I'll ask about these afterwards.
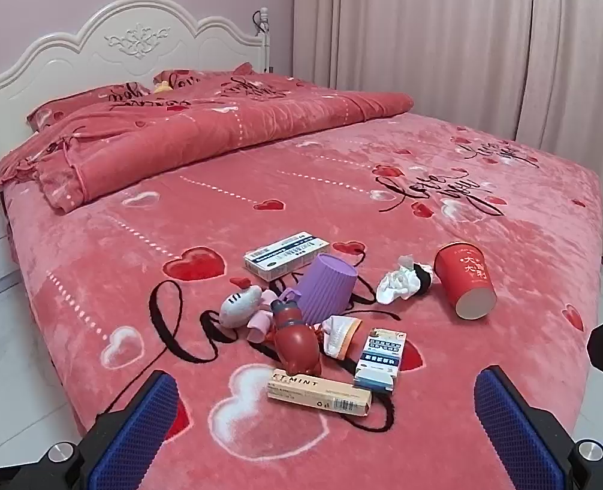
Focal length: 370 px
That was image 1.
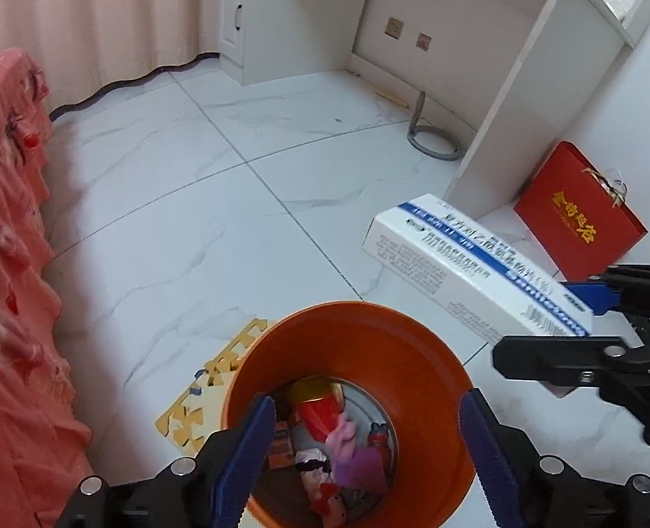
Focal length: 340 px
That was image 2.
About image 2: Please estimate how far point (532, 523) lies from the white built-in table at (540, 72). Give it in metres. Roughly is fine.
0.69 m
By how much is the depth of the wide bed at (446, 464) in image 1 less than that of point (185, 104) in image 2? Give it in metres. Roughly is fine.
0.92 m
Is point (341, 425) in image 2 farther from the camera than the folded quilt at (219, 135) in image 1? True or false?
False
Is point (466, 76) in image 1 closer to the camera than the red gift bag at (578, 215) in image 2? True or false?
False
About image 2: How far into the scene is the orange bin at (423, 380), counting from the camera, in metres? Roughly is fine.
0.35 m
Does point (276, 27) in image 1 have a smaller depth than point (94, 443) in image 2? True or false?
False
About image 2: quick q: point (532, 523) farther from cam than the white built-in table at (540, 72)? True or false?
False
